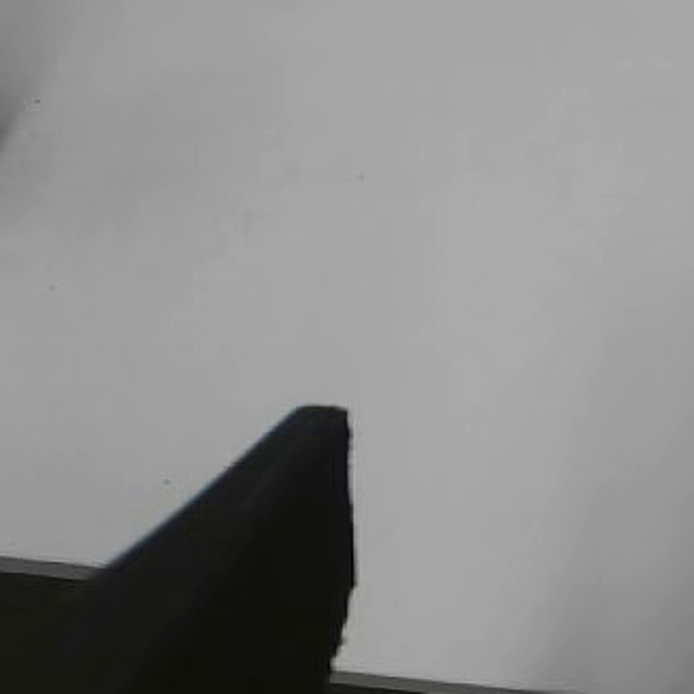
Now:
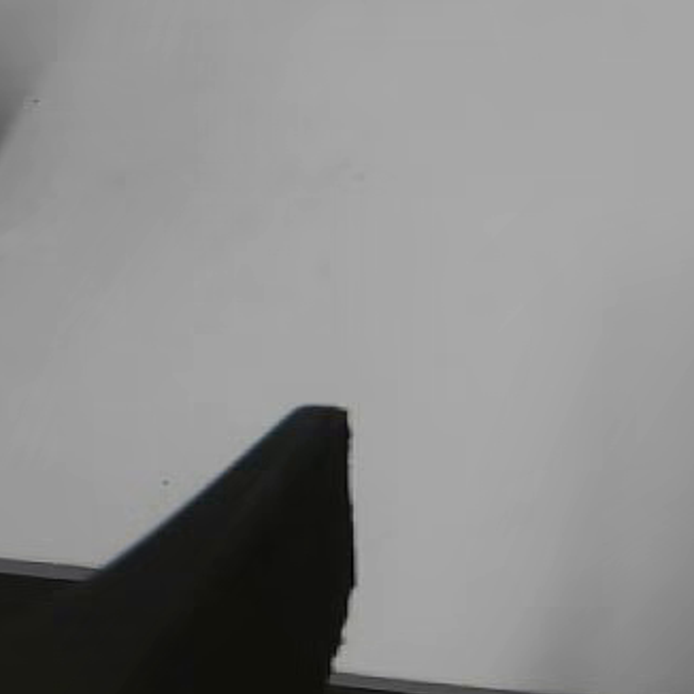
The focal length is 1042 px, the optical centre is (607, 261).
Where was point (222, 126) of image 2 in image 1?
[223, 127]
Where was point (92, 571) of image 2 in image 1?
[93, 570]
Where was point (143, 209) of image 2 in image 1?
[144, 210]
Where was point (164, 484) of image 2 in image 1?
[167, 484]
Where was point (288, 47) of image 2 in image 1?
[288, 48]
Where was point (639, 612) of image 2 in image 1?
[640, 611]
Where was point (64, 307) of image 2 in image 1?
[66, 308]
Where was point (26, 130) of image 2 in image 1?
[27, 131]
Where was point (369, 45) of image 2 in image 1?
[369, 46]
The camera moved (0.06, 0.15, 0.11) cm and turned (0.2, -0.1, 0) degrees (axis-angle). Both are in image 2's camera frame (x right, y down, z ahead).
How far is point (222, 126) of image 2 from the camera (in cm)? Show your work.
In image 1: (223, 127)
Lens distortion: small
With the camera's turn undone = (223, 127) rotated by (-0.2, 0.1, 0) degrees = (225, 131)
Shift in y = 131 − 126 = 5 px, too small to triangulate
Depth ≈ 45.4 cm
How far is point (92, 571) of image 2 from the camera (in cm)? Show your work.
In image 1: (93, 570)
Lens distortion: small
With the camera's turn undone = (93, 570) rotated by (-0.2, 0.1, 0) degrees = (95, 574)
Shift in x = 95 − 92 = 3 px, too small to triangulate
Depth ≈ 34.4 cm
